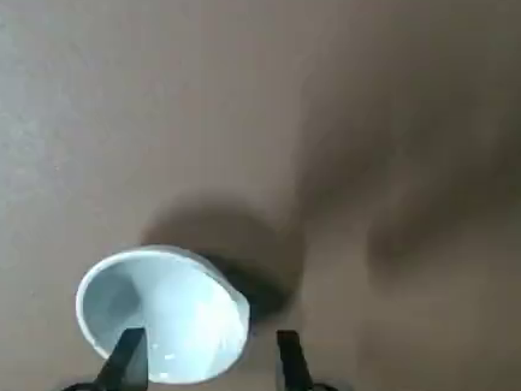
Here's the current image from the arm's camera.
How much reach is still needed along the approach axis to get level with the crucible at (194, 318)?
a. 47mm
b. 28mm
b
